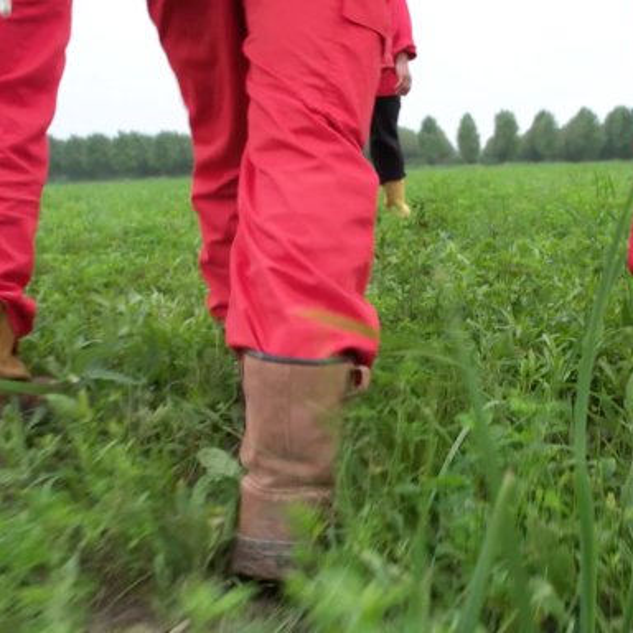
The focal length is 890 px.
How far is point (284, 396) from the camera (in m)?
1.156
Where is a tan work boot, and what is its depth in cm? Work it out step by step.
Position in the image: (287, 454)
Edge pixels: (257, 579), (307, 363)
Apparent span = sqrt((307 - 257)^2 + (579 - 363)^2) = 222 px
True span: about 28.9 cm
Depth = focal length * true span / apparent span = 890 * 28.9 / 222 = 115.9 cm
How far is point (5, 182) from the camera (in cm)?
150.4
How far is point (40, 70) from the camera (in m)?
1.534
